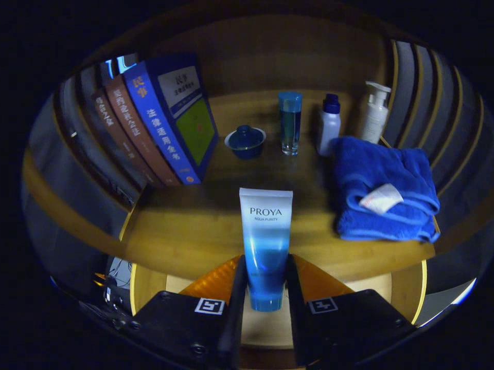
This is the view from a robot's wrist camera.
the blue cap at (331,106) z distance from camera (cm): 18.6
the white-and-blue cosmetic tube at (265,226) measured width (cm): 3.3
distant one of the white pump bottle at (375,111), the white-and-blue cosmetic tube at (265,226): white pump bottle
dist the wooden countertop at (182,226) to the white pump bottle at (375,111) (cm): 35.5
